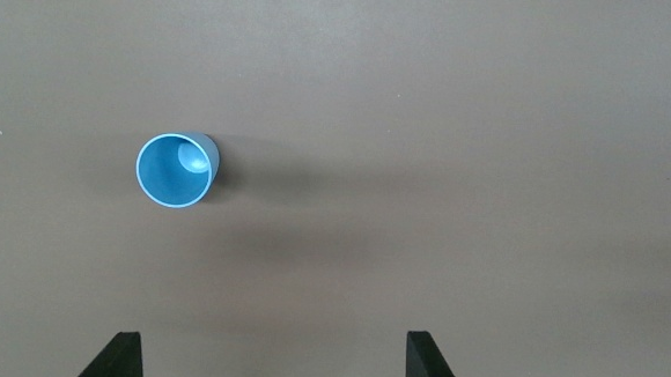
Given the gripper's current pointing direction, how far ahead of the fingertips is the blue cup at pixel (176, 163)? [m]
0.389 metres.

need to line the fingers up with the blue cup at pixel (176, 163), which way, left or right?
Left.

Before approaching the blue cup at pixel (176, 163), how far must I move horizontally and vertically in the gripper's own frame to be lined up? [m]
Left 0.147 metres / up 0.038 metres.

